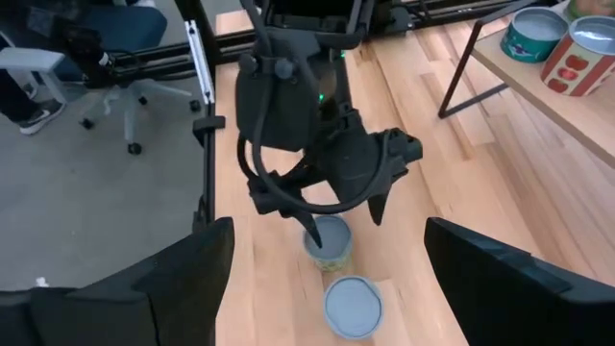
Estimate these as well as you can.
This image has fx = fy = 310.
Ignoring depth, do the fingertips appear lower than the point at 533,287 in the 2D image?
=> no
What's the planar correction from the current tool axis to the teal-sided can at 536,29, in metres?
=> 0.274 m to the right; 0.091 m up
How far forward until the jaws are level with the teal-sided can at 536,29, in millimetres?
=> about 323 mm
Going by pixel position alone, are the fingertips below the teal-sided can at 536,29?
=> yes
